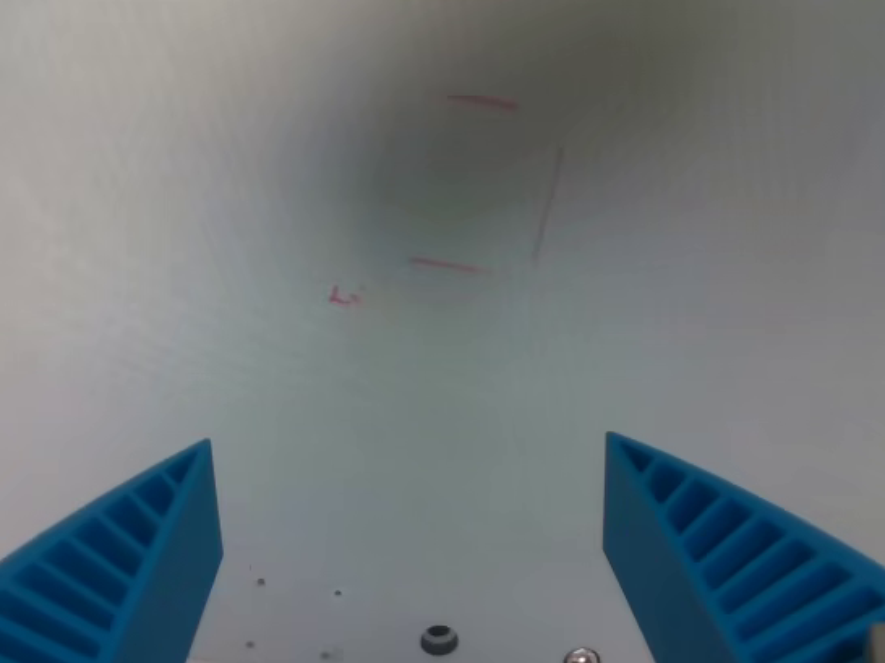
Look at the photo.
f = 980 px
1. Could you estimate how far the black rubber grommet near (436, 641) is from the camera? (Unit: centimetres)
47 centimetres
